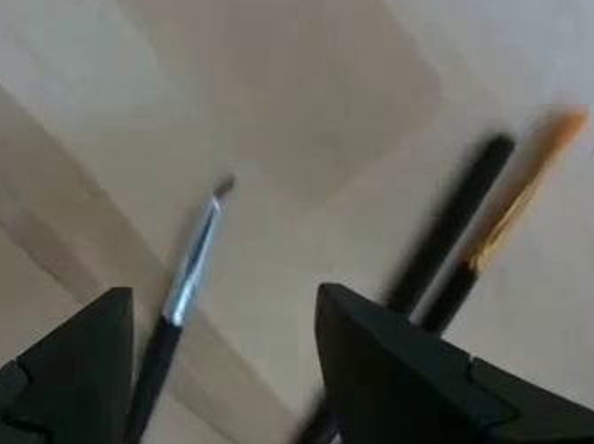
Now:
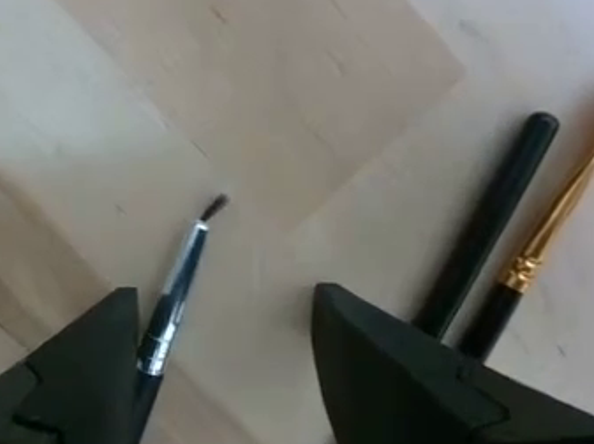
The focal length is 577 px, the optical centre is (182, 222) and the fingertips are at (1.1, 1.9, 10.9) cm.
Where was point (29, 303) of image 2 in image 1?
[86, 264]
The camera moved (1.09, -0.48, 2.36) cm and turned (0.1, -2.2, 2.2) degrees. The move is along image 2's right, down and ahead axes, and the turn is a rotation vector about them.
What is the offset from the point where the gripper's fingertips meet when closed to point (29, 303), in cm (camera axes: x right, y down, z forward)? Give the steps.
In image 1: (86, 264)
Lens distortion: small
Without the rotation = (86, 264) rotated by (-0.1, 2.2, -2.2) degrees = (110, 268)
Parallax in x = 110 - 29 = 81 px
Pixels from centre = 110 - 182 = -72 px
Depth = (focal length * move right - pixels from centre * move ahead) / parallax = (577 * 1.09 - (-72) * 2.36) / 81 = (628.93 - (-169.92)) / 81 = 798.85 / 81 = 9.9 cm
Right of the camera = (x - centre x) * depth / focal length = (29 - 182) * 9.9 / 577 = -2.6 cm
Down from the camera = (y - centre y) * depth / focal length = (303 - 222) * 9.9 / 577 = 1.4 cm
Offset = (right, down, depth) - fingertips = (-2.6, 1.4, 9.9) - (1.1, 1.9, 10.9) = (-3.7, -0.5, -1.0) cm
Would the fingertips close on that exact spot? maybe
